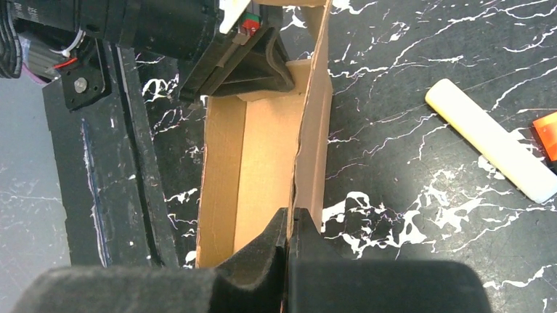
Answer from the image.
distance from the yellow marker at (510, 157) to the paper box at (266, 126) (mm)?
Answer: 205 millimetres.
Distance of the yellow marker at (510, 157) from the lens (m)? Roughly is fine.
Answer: 0.23 metres.
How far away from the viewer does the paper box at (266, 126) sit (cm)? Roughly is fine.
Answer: 30 centimetres.
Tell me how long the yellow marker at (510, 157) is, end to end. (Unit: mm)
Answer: 117 millimetres.
